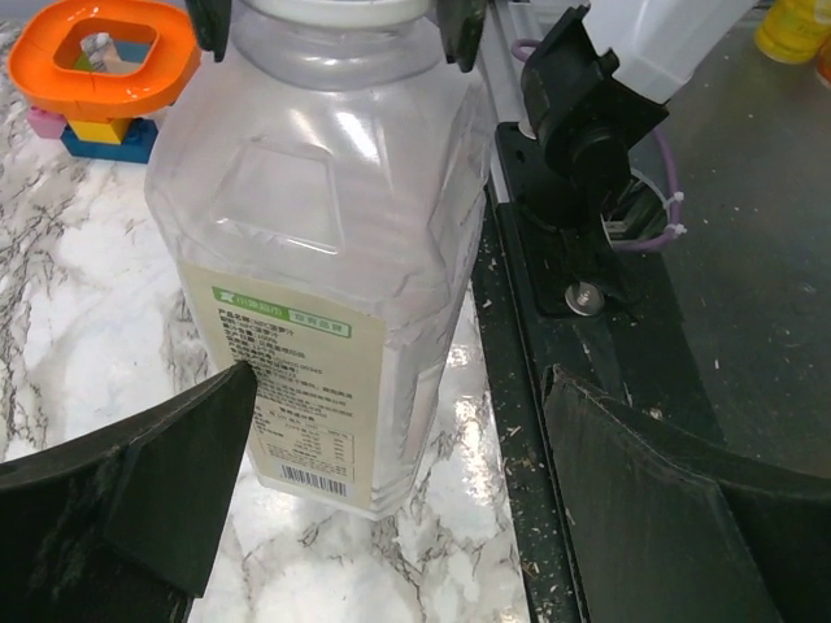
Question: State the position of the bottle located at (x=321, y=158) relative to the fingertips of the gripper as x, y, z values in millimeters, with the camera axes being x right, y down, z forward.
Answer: (-13, -50, -50)

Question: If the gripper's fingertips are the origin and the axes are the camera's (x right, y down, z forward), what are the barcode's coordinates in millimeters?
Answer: (-40, 40, 42)

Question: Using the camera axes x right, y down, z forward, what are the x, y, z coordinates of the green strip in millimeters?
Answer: (-31, -1, 121)

